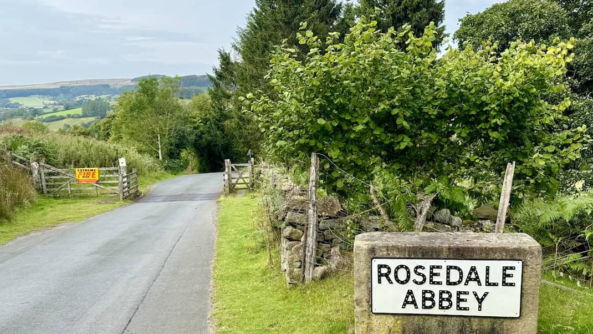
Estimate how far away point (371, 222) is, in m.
7.469
